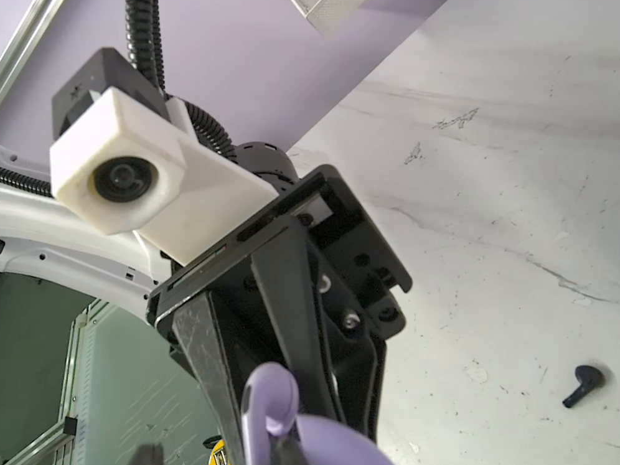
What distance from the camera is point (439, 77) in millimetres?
564

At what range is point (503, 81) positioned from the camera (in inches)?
19.95

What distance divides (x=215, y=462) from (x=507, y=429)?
0.986 feet

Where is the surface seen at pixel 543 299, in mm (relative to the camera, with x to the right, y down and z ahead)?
(183, 51, 396)

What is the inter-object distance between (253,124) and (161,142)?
590mm

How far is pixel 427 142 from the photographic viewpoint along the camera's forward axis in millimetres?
533

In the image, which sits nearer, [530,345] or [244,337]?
[244,337]

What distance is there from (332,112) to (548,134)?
0.29 meters

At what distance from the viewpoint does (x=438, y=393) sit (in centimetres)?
40.9

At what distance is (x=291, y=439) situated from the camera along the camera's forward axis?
9.2 centimetres

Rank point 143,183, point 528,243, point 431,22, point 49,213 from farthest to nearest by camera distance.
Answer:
point 431,22
point 528,243
point 49,213
point 143,183

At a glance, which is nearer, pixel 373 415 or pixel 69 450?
pixel 373 415

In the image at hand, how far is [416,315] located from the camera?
1.475 feet

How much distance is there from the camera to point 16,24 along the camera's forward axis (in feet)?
1.58

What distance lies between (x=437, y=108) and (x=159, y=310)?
0.47m

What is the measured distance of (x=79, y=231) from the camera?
291mm

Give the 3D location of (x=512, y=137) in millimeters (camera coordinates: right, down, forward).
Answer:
(193, -89, 473)

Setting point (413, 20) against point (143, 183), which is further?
point (413, 20)

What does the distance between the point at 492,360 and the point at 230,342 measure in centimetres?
30.9

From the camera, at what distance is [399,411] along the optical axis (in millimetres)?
420

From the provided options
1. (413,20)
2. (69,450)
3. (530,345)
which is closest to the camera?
(530,345)

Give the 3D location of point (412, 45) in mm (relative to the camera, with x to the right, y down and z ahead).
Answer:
(133, -243, 620)

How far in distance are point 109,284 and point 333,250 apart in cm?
30.2
